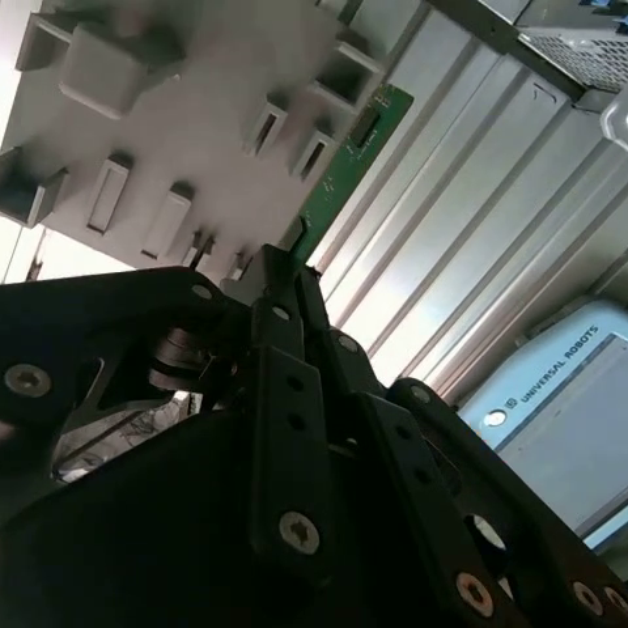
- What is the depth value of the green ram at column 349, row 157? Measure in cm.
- 16.0 cm
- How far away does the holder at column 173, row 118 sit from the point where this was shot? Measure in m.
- 0.346 m
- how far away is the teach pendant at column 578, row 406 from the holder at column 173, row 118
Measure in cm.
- 39.7 cm
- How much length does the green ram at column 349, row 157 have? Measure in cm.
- 5.7 cm
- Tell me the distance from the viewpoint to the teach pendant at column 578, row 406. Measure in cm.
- 43.0 cm
